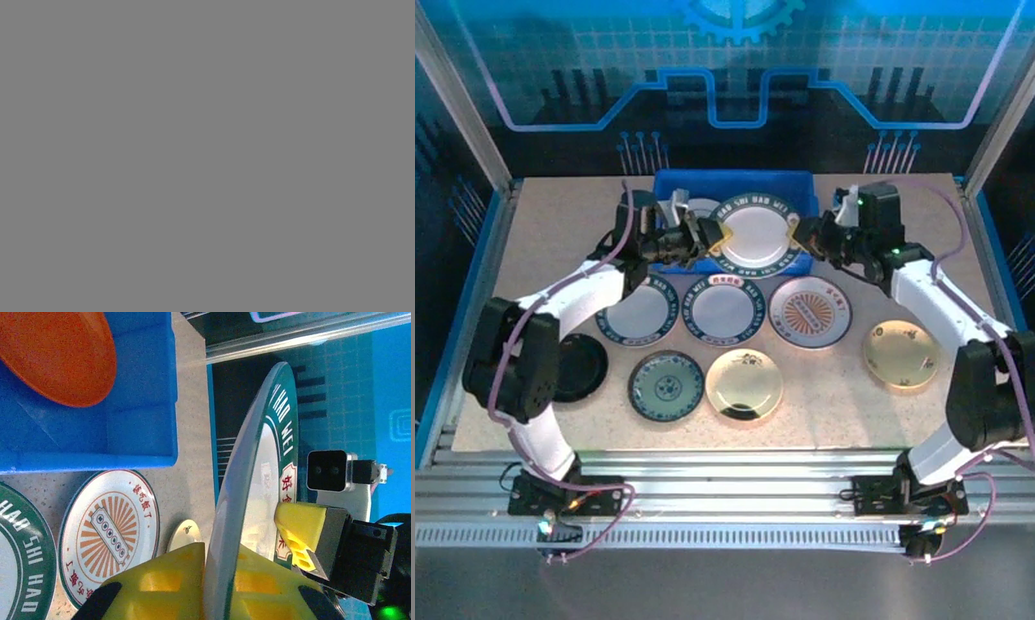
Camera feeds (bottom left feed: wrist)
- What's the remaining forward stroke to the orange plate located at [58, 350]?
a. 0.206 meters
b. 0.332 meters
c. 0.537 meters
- a
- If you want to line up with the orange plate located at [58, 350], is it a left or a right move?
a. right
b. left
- b
